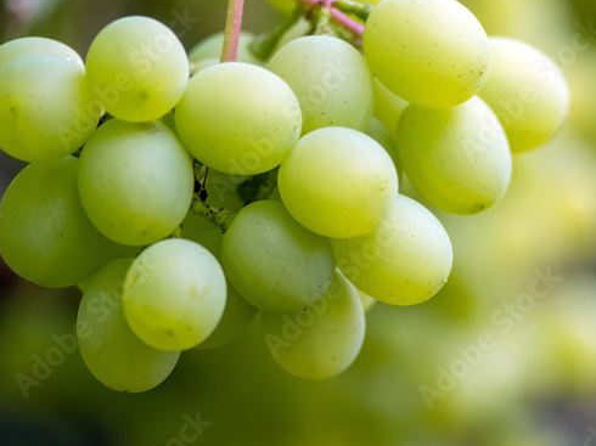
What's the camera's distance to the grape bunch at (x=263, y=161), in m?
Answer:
0.218 meters.
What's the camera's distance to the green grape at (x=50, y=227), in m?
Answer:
0.220 meters.
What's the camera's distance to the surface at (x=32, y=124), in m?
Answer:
0.212 meters.
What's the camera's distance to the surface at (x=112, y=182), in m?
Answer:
0.208 meters.
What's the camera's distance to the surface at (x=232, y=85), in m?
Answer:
0.211 meters.
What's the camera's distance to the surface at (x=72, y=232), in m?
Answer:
0.221 meters.
